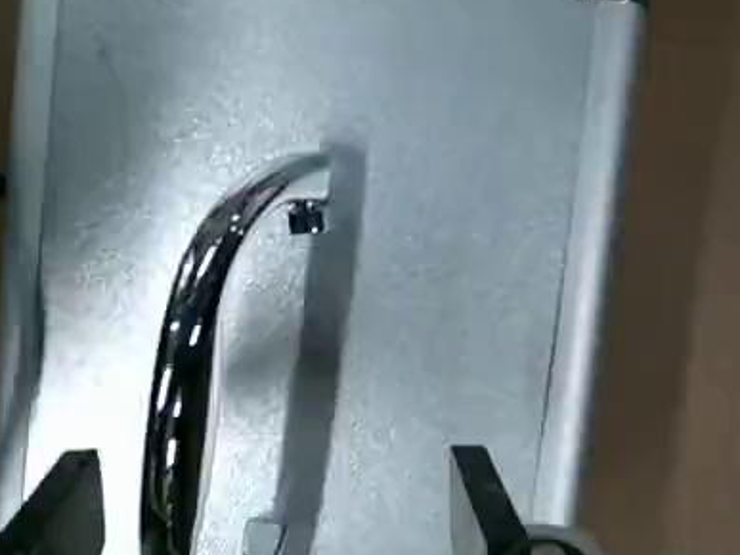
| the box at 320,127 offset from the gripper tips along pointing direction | 4.3 cm |
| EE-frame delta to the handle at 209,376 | left by 1.7 cm, then up by 1.5 cm, then forward by 1.1 cm |
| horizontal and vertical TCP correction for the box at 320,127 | right by 0.8 cm, then up by 7.0 cm |
